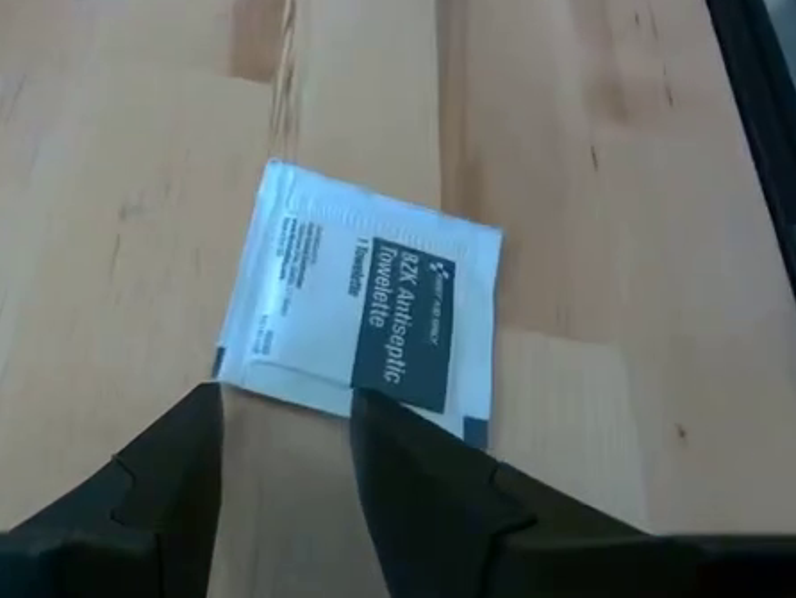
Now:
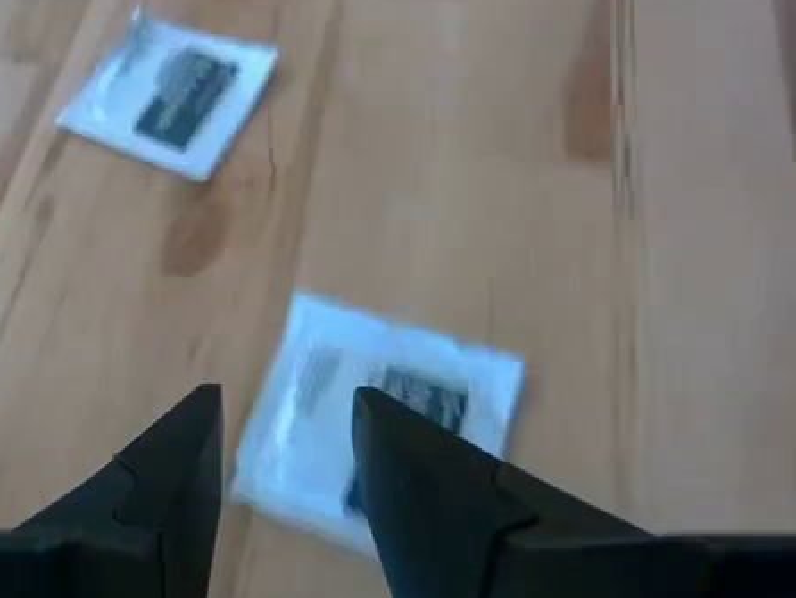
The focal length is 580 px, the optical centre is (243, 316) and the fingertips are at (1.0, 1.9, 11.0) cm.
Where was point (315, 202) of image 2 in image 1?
out of view
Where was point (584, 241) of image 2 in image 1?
[233, 155]
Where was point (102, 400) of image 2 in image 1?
out of view
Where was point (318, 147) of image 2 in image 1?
out of view
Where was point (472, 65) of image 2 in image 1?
out of view
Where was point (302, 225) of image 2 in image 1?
out of view
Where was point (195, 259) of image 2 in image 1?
out of view
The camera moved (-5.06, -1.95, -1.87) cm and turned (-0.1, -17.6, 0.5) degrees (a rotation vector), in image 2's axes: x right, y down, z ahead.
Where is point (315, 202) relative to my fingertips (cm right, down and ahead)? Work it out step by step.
Match in image 1: out of view, so can't triangulate
Depth ≈ 16.8 cm
Right of the camera = (x − centre x) × depth / focal length = (315 − 243) × 16.8 / 580 = 2.1 cm
Down from the camera = (y − centre y) × depth / focal length = (202 − 316) × 16.8 / 580 = -3.3 cm
Offset = (right, down, depth) − fingertips = (2.1, -3.3, 16.8) − (1.0, 1.9, 11.0) = (1.1, -5.2, 5.8) cm
Between the fingers? no
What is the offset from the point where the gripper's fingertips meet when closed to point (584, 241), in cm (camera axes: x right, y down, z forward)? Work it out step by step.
Match in image 1: (233, 155)
Lens distortion: small
Without the rotation = (233, 155) rotated by (0.1, 17.6, -0.5) degrees = (415, 146)
Disparity in x = 415 − 584 = -169 px
Pixels from centre = 415 − 243 = 172 px
Depth = (focal length × move right − pixels from centre × move ahead) / disparity = (580 × (-5.06) − 172 × (-1.87)) / (-169) = (-2934.8 − (-321.64)) / (-169) = -2613.16 / (-169) = 15.5 cm
Right of the camera = (x − centre x) × depth / focal length = (584 − 243) × 15.5 / 580 = 9.1 cm
Down from the camera = (y − centre y) × depth / focal length = (241 − 316) × 15.5 / 580 = -2.0 cm
Offset = (right, down, depth) − fingertips = (9.1, -2.0, 15.5) − (1.0, 1.9, 11.0) = (8.1, -3.9, 4.5) cm
Between the fingers? no
